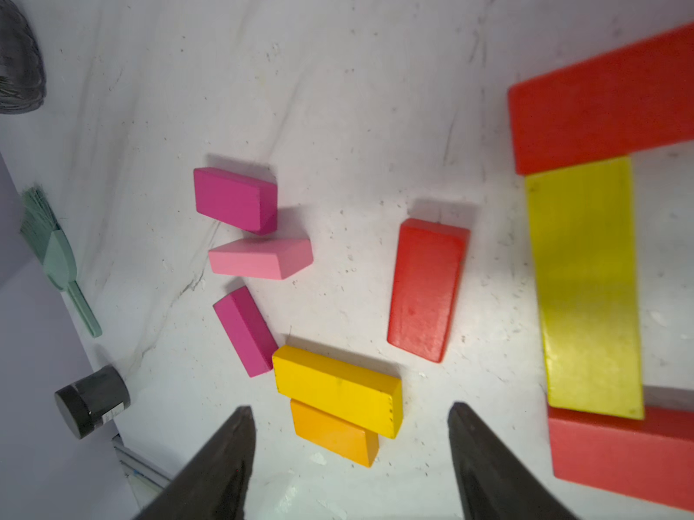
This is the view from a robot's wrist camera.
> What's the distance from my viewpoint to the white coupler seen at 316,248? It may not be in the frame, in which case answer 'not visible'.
not visible
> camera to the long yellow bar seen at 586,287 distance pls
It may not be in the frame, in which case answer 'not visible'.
10.4 cm
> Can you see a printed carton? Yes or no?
No
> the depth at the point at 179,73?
19.5 cm
